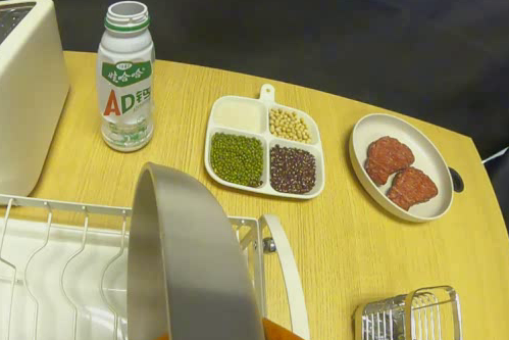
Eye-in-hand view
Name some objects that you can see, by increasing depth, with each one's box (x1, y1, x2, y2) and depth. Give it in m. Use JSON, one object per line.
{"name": "white bottle", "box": [96, 1, 154, 151], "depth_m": 0.253}
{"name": "white divided plate", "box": [204, 84, 325, 199], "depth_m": 0.448}
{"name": "red meat piece", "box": [387, 166, 439, 210], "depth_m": 0.456}
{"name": "red meat piece", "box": [364, 136, 415, 185], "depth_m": 0.478}
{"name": "white divided plate", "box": [349, 113, 453, 222], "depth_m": 0.509}

